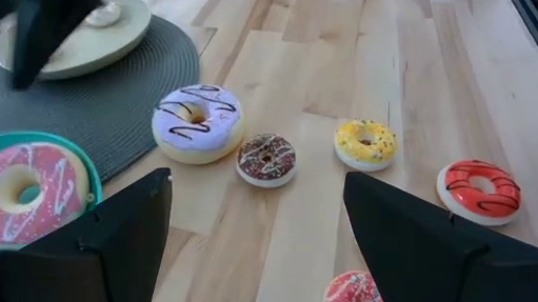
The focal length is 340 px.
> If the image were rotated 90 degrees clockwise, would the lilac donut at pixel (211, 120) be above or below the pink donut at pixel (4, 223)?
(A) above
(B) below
(B)
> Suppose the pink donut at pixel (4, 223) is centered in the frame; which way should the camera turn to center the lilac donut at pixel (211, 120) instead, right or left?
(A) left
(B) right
(B)
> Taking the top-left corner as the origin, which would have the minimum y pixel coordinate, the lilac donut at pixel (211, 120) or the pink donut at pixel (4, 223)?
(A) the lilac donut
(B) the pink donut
(A)
